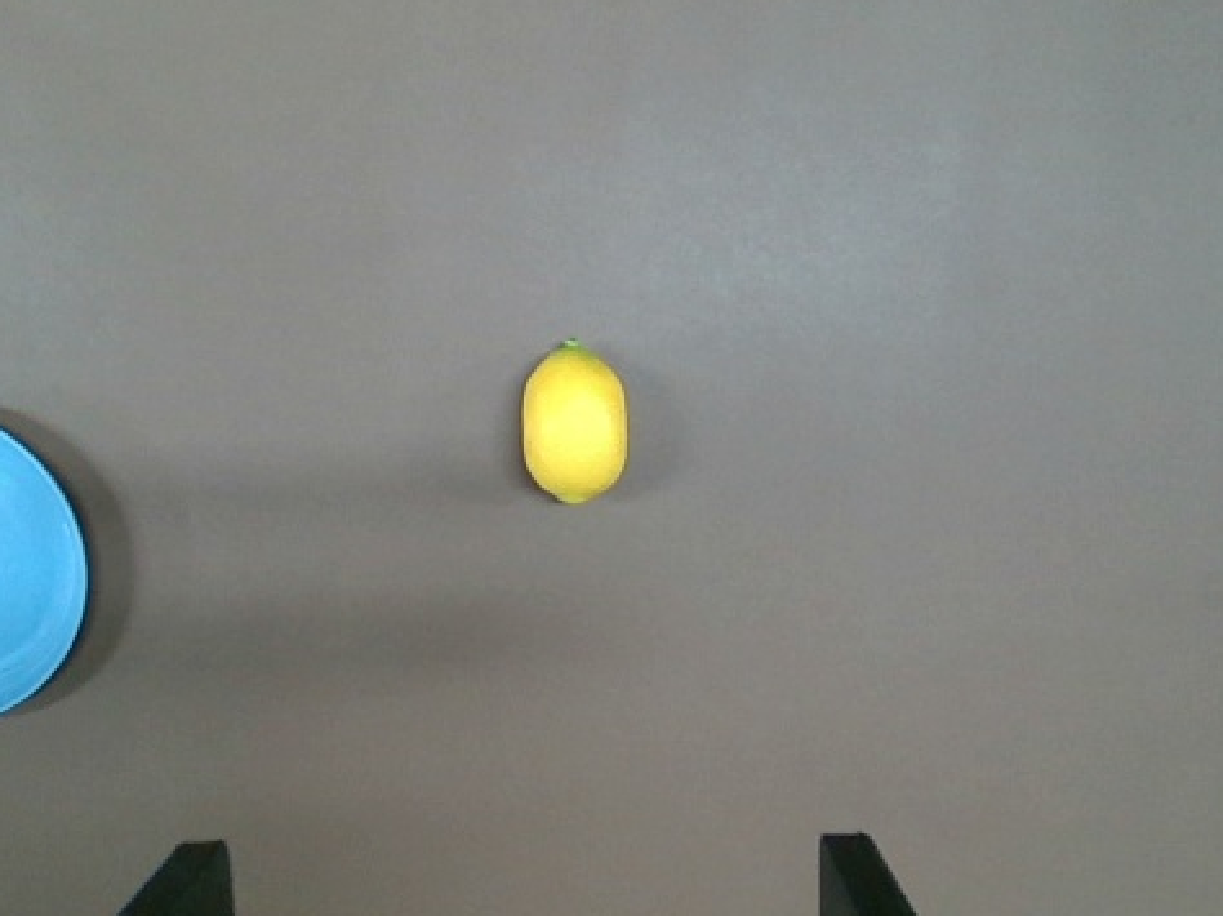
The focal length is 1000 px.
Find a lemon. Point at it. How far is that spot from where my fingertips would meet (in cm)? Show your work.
Where the fingertips would meet: at (528, 850), depth ≈ 16.4 cm
Lemon: at (574, 411), depth ≈ 54.6 cm
Forward = object depth - fingertip depth = 54.6 - 16.4 = 38.2 cm
Right of the fingertips ≈ 0.0 cm
Down from the fingertips ≈ -10.1 cm
Straight-line distance = sqrt(forward^2 + right^2 + down^2) = sqrt(38.2^2 + 0.0^2 + (-10.1)^2) = 39.5 cm
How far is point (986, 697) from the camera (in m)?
0.631
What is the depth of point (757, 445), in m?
0.607
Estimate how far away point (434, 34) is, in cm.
57.1
